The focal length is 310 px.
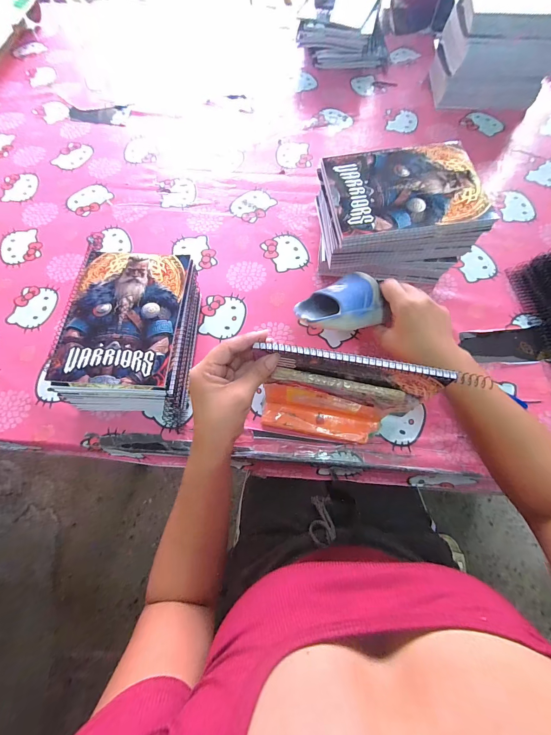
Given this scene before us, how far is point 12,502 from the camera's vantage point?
47.77 inches

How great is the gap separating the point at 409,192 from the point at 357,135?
363mm

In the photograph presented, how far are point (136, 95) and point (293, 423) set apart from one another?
85.6 centimetres

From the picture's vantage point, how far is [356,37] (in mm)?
688

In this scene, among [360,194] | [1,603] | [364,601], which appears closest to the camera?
[364,601]

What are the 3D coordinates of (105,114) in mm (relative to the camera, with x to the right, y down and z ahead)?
(-388, -575, 711)

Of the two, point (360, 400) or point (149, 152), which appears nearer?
point (360, 400)

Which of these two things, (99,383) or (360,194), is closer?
(99,383)

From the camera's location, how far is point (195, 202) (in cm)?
60.6

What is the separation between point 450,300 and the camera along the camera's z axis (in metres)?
0.51

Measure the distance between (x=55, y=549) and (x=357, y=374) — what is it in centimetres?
144.7

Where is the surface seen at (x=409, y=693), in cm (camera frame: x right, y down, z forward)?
(7.5, 18.3, 17.5)

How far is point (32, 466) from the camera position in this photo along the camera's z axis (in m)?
1.23

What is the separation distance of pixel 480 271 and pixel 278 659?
597 millimetres

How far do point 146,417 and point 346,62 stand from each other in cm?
91.0

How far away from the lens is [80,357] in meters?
0.39

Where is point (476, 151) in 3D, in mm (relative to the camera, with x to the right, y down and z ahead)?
(428, -459, 664)

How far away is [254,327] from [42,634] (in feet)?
4.80

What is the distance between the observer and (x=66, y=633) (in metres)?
1.13

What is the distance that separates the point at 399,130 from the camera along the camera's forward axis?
0.68m

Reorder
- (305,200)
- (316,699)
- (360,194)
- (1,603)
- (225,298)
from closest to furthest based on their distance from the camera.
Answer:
(316,699) → (360,194) → (225,298) → (305,200) → (1,603)

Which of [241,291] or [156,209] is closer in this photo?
[241,291]

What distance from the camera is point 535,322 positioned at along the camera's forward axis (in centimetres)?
48.6
